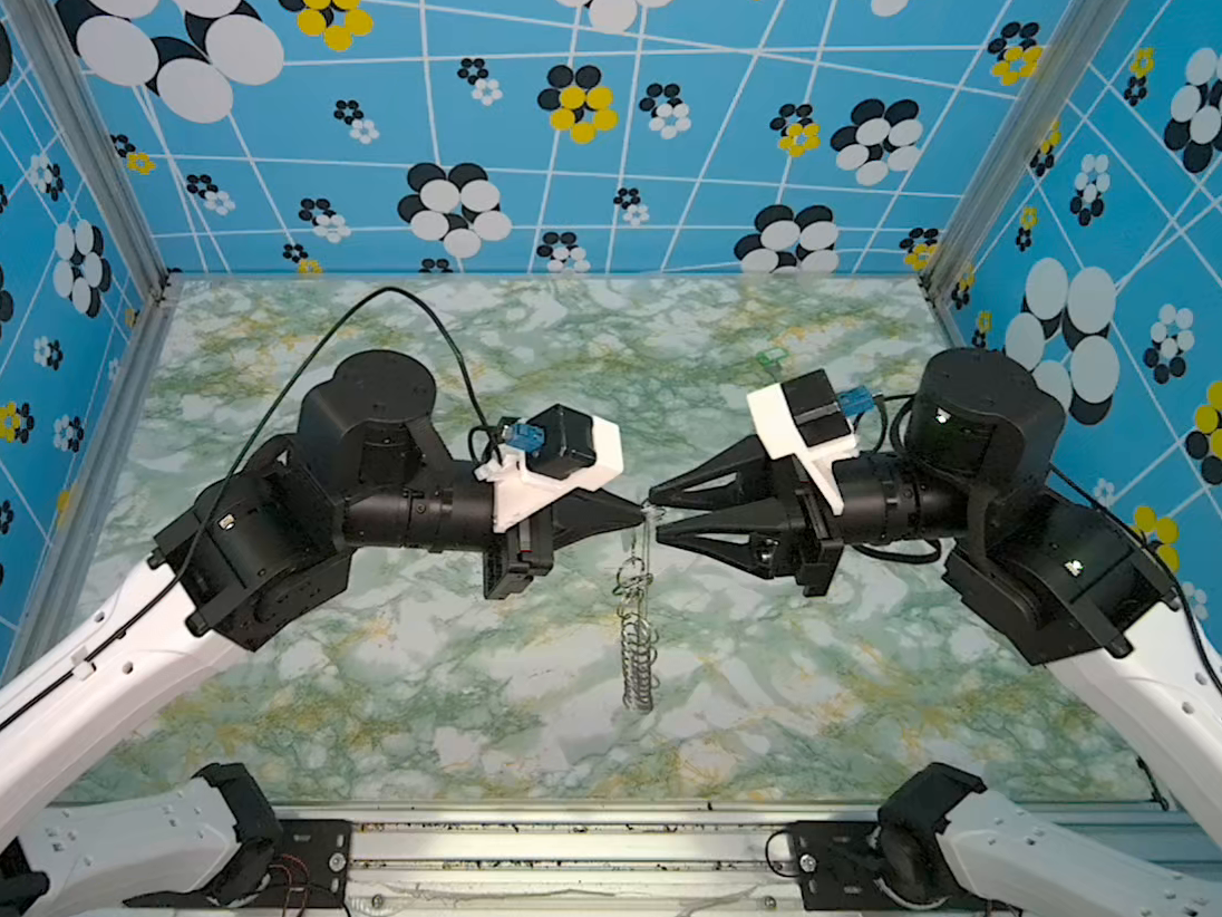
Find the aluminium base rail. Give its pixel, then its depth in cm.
(678, 904), 73.3 cm
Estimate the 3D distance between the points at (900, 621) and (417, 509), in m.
0.67
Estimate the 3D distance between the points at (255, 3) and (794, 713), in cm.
97.3
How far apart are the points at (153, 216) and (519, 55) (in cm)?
57.2
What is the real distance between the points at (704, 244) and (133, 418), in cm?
83.9
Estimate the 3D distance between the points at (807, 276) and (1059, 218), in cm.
32.3
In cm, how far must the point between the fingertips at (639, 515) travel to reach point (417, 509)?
15.2
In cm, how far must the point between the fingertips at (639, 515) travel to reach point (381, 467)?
18.9
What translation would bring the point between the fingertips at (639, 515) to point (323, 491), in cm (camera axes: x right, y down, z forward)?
-18.6, -3.3, -10.2
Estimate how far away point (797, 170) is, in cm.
112.0
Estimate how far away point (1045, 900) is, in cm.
56.3
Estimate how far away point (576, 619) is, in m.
0.90
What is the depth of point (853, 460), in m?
0.52
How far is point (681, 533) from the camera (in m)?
0.52
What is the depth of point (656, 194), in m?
1.15
